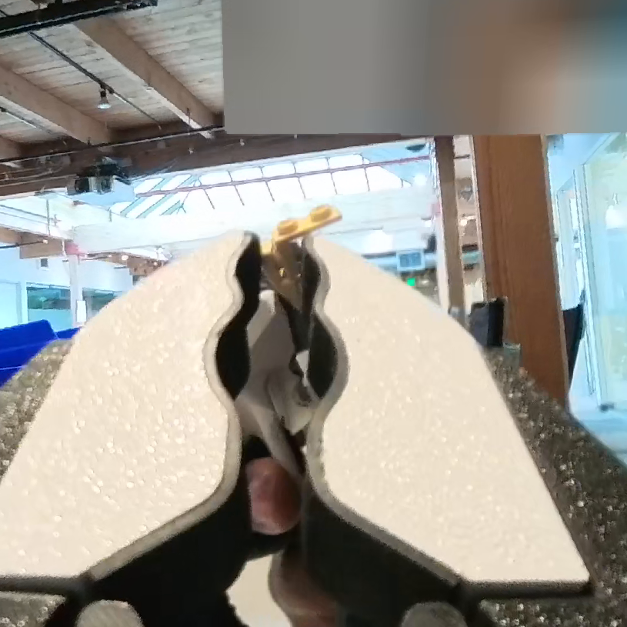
How far is pixel <82, 351> away from pixel <374, 385>? Use cm. Number only. 4.3
How far is pixel <235, 305> away from pixel <465, 365>? Use cm. Number only. 3.8
How far is pixel <385, 275> away from pixel <368, 541>? Use cm. Number only. 5.4
How far off is pixel <84, 402> from whoever took this picture? Use cm. Number only. 8.2
Given 20 centimetres, is pixel <82, 351> nearer the camera than that? Answer yes or no. Yes.
